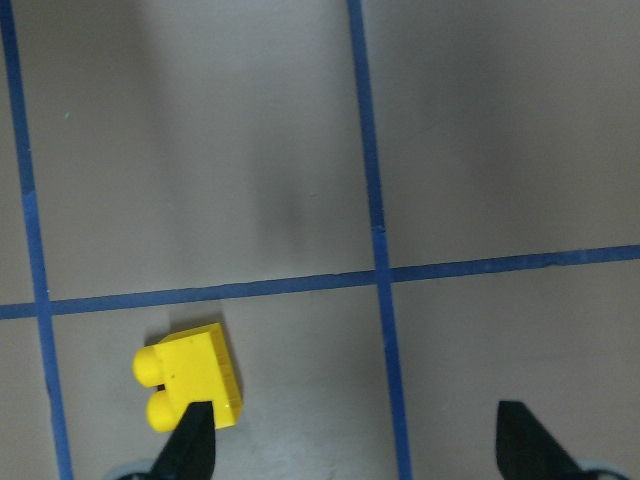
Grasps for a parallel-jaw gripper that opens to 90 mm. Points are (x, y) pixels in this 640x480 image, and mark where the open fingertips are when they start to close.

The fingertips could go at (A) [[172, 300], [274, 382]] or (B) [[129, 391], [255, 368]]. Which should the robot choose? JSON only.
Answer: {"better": "B", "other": "slips"}

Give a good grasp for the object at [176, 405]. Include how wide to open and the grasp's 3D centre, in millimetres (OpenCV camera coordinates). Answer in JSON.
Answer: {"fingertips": [[134, 391], [248, 361]], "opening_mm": 81, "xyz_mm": [-91, 93, 321]}

